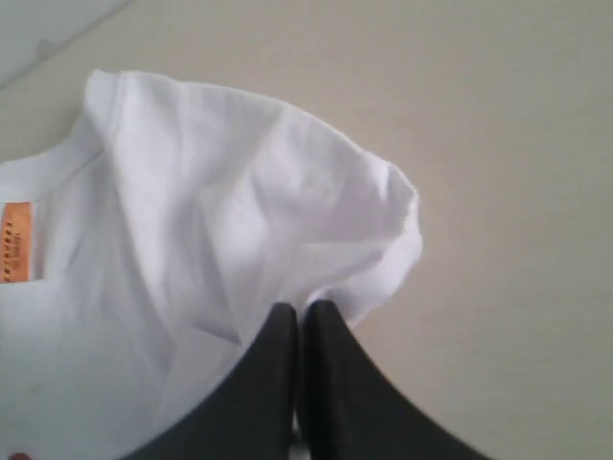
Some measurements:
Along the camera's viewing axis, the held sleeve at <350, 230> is 6 inches out.
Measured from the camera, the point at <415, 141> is 6 inches away.
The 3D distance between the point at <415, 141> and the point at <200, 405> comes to 5 inches.
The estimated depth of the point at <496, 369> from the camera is 6 inches.
